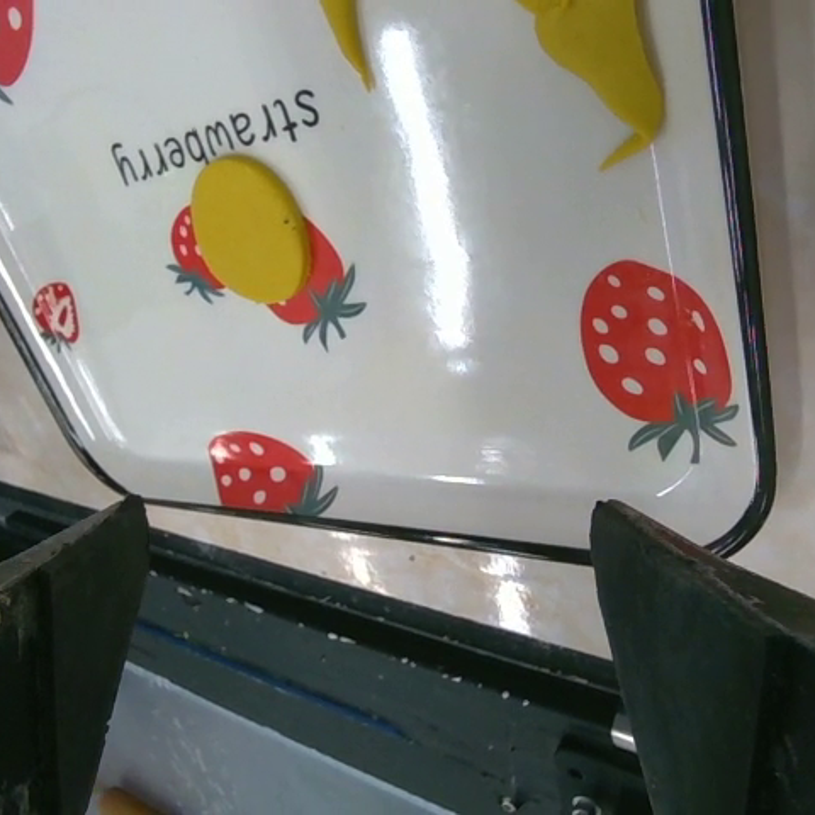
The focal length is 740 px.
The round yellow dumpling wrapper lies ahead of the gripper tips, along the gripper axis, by 14.0 cm.
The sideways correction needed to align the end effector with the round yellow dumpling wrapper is 4.5 cm to the left.
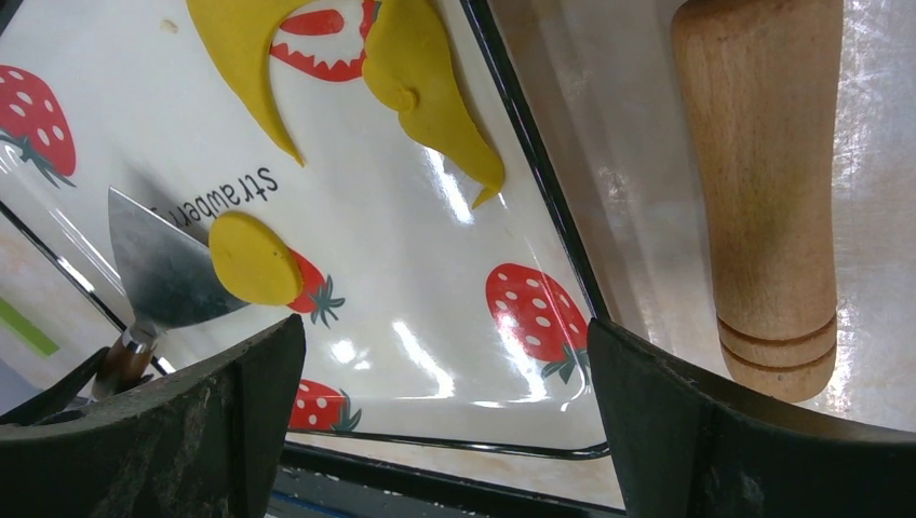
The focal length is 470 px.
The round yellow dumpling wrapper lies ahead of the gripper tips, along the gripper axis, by 7.1 cm.
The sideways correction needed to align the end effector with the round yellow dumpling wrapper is 9.9 cm to the left.
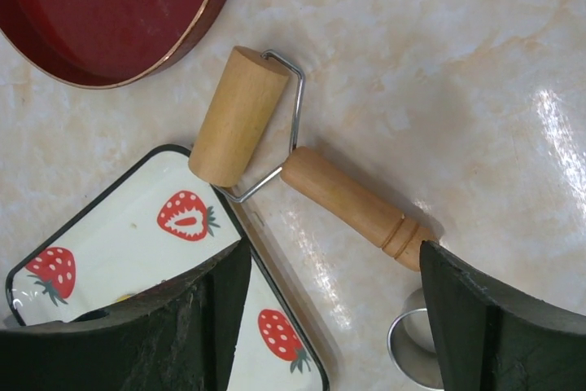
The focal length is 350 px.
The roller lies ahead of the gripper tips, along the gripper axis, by 12.3 cm.
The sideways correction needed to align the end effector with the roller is 5.3 cm to the left.
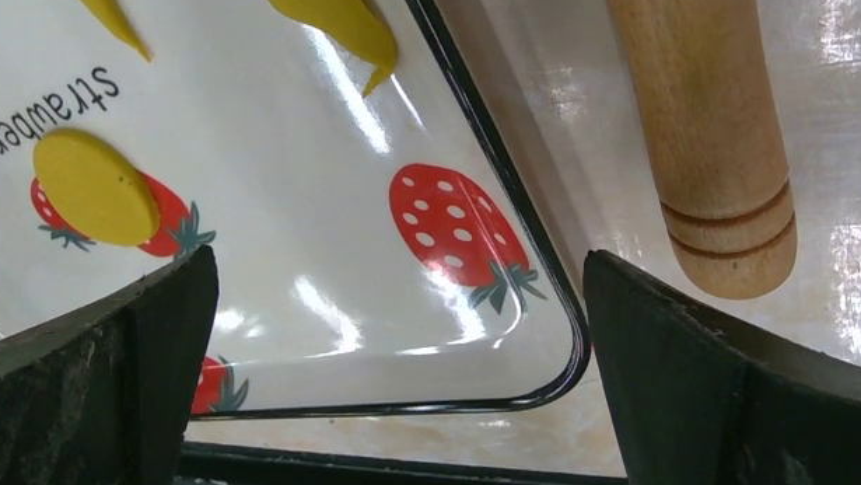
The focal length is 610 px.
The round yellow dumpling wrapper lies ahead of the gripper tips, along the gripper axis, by 6.8 cm.
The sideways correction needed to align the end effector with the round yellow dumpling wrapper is 12.1 cm to the left.
